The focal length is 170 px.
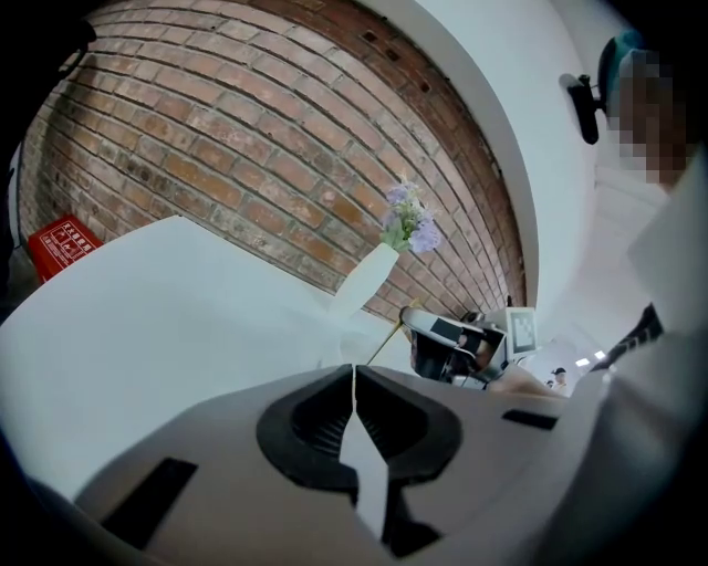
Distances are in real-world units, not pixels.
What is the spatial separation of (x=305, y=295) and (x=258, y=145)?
0.375 meters

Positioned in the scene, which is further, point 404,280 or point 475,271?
point 475,271

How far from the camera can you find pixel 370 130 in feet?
1.030

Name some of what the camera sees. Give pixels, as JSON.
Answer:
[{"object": "spoon", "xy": [382, 342]}]

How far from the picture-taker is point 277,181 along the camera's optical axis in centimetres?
32.3

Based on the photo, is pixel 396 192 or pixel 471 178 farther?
pixel 471 178

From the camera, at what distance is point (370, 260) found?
36.8 centimetres

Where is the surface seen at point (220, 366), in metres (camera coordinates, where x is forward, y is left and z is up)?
(0.177, 0.182, -0.113)

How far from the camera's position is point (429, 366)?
217mm

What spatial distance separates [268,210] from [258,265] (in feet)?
0.443

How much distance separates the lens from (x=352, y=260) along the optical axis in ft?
1.561

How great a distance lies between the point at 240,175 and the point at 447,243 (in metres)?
0.644

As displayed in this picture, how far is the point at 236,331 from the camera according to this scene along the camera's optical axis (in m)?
0.230

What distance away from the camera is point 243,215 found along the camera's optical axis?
33.6 cm

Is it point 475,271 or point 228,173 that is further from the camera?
point 475,271

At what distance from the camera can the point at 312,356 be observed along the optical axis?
0.973 ft

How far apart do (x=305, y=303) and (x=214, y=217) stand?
12.26 inches

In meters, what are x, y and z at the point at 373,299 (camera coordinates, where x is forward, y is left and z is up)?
(0.572, -0.063, -0.053)
